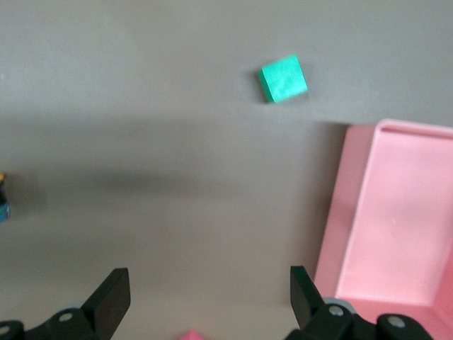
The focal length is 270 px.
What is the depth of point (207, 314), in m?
0.50
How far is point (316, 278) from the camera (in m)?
0.47
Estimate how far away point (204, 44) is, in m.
0.40
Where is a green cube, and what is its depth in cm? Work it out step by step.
Pixel: (282, 79)
Opposite edges: (276, 62), (289, 97)
Apparent size = sqrt((289 - 276)^2 + (97 - 62)^2) = 37 px
Physical size ≈ 4.8 cm
Distance from the camera = focal length * physical size / apparent size = 270 * 4.8 / 37 = 35.0 cm
